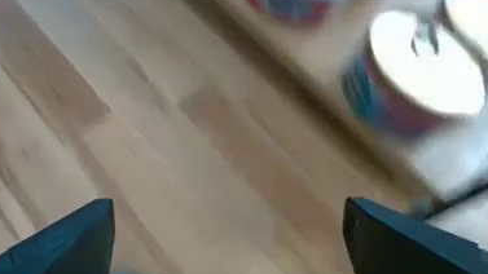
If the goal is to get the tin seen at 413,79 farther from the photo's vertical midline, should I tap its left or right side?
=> Left.
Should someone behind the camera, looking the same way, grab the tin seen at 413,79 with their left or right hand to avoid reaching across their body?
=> Right.
